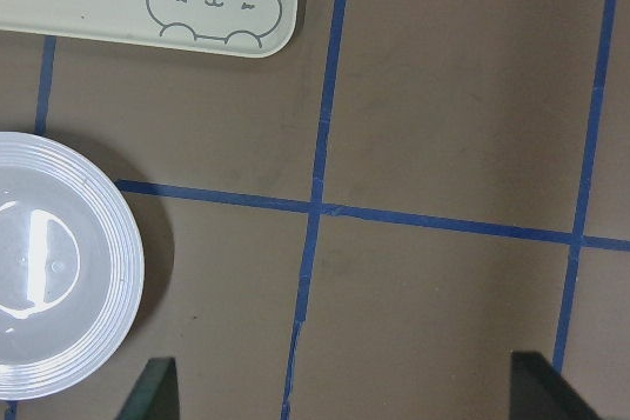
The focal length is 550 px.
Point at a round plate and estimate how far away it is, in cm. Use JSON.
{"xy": [32, 251], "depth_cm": 47.6}
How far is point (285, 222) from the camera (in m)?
0.485
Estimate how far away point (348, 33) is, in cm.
47.7
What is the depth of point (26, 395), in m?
0.461
